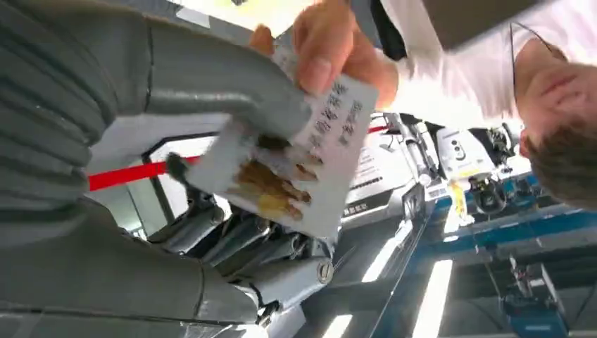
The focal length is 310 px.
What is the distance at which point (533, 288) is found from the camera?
140.4 centimetres

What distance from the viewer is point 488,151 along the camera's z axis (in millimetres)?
1413

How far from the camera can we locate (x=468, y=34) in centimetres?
20.2
